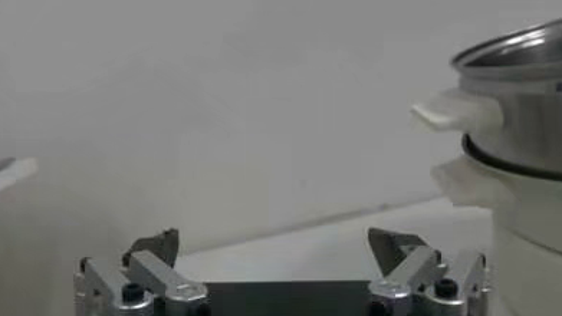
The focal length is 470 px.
Question: Check the length of the cream handle at (462, 111). Reply in plain English.
Answer: Maybe 6.6 centimeters.

Question: What's the camera's distance to the cream handle at (462, 111)? Reply in plain English.
Answer: Estimated at 32.9 centimeters.

